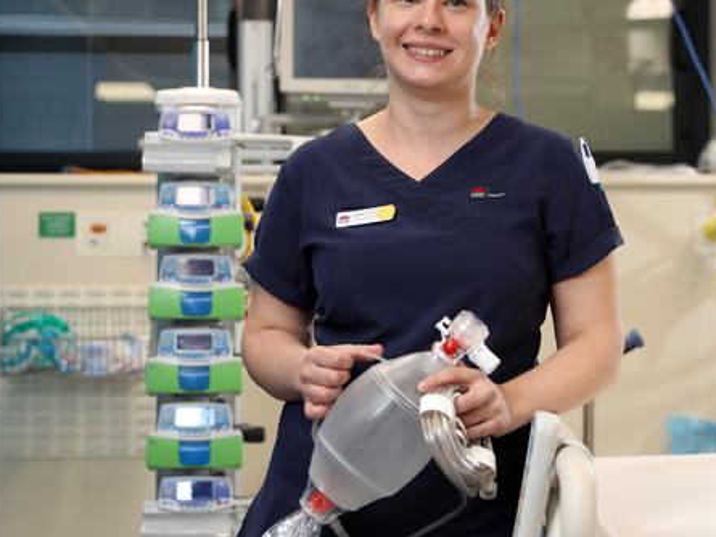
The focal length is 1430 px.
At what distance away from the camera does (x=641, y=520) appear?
5.71 feet

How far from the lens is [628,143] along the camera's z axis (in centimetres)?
431

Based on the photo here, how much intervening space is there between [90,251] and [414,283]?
248 centimetres

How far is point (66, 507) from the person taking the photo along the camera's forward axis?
148 inches

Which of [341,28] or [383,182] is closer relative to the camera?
[383,182]

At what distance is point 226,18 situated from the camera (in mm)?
4374

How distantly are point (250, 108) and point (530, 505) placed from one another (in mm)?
2767

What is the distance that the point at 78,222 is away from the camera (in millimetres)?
3765

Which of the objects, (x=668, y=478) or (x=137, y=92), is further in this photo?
(x=137, y=92)

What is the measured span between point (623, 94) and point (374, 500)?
3.08m

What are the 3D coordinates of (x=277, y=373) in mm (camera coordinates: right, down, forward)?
(-84, 110, 1495)

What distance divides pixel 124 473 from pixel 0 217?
0.74 m

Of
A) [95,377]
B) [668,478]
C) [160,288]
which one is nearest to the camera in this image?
[668,478]

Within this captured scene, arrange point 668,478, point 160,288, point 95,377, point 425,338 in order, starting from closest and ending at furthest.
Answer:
point 425,338, point 668,478, point 160,288, point 95,377

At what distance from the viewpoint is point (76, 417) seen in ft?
12.3

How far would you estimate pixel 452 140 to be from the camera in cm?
147

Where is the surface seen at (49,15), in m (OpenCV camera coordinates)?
(-0.92, -0.76, 4.32)

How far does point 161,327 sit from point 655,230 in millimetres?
1516

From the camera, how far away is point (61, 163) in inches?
171

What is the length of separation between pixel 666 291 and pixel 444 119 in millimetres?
2373

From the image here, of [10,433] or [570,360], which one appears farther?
[10,433]

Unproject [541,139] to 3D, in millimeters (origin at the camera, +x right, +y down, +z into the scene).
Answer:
(189, -133, 1465)

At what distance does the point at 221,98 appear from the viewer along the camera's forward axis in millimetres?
2710
